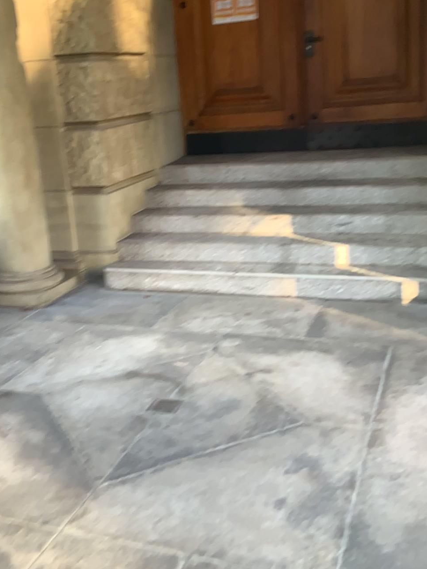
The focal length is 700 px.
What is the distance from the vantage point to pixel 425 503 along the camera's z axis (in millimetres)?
2591

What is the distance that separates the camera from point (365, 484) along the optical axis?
273cm

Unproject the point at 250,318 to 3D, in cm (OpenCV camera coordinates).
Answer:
(24, 22, 454)

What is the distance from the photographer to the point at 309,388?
11.7 ft

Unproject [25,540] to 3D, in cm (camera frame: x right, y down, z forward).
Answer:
(-67, 90, 251)

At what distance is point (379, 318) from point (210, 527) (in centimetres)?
223

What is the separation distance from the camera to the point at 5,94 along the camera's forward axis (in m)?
4.85

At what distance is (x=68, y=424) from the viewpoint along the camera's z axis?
332 cm

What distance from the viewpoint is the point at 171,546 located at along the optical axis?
244 cm

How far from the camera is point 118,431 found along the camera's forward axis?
127 inches

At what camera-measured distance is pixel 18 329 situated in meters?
4.62

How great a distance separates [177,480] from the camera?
2816 millimetres

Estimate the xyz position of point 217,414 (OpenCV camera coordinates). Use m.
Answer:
(0.02, 0.61, 3.34)

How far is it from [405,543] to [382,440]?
0.67 m
